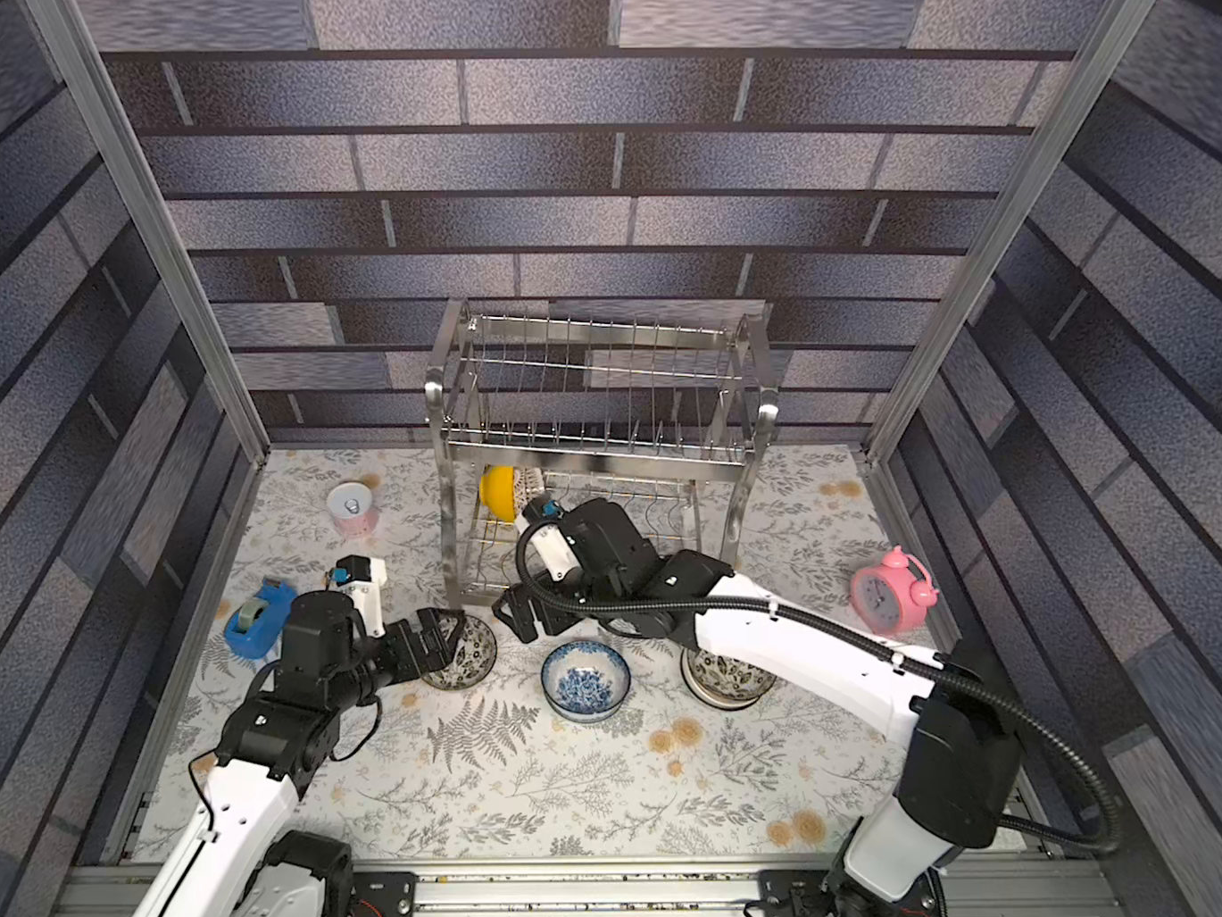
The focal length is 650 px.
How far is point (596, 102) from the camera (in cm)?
83.1
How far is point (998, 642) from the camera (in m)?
0.949
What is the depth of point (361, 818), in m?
0.821
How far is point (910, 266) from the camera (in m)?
1.002
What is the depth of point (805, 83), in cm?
81.7
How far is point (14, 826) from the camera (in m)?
0.692
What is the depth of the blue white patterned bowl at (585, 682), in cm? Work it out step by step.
Edge pixels: (541, 682), (629, 682)
Real span ~ 12.0 cm
Apparent span = 629 - 541 = 88 px
Depth = focal length * real span / apparent span = 650 * 12.0 / 88 = 88.6 cm
